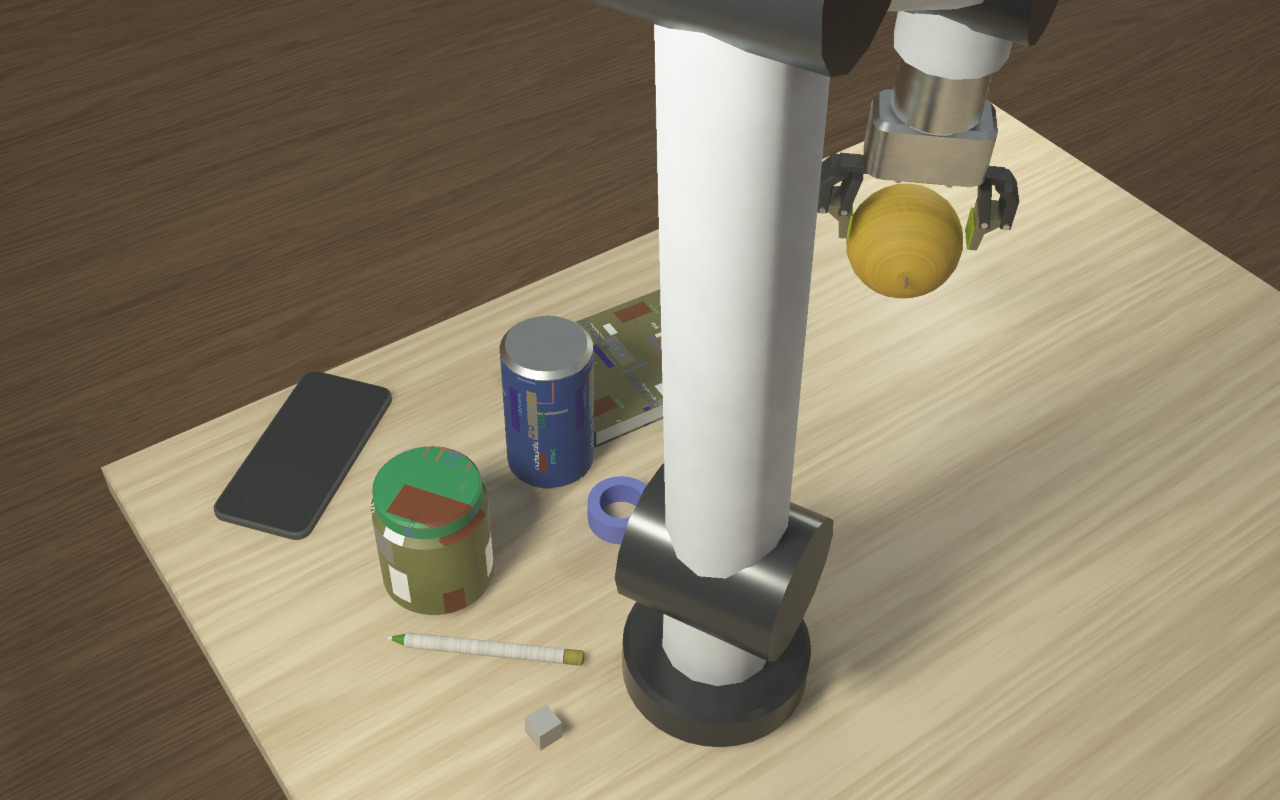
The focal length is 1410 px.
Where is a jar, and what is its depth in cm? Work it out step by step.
Pixel: (432, 530)
Opposite edges: (419, 447), (448, 612)
Size in pixels = sqrt((448 - 419)**2 + (612 - 447)**2) = 168 px
Real size ~ 11.6 cm
Distance from the camera = focal length * real size / size in pixels = 1410 * 11.6 / 168 = 97.4 cm
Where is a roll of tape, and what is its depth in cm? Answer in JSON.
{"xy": [608, 496], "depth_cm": 104.0}
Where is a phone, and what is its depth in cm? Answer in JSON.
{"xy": [303, 455], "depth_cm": 106.5}
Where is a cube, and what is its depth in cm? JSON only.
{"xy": [543, 727], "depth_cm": 89.3}
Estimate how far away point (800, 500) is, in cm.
105.4
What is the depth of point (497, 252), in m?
2.36
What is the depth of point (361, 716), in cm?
91.6
